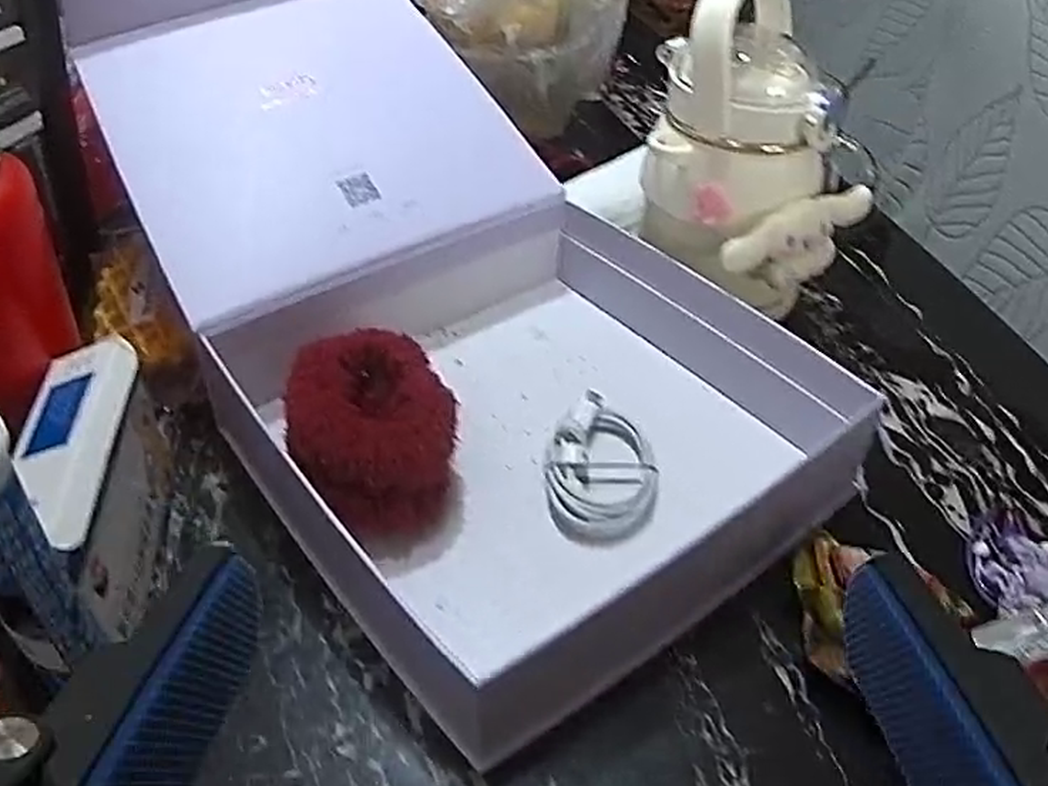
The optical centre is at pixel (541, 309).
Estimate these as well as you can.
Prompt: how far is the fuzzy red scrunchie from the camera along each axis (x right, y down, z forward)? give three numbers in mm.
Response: (-69, 43, 345)

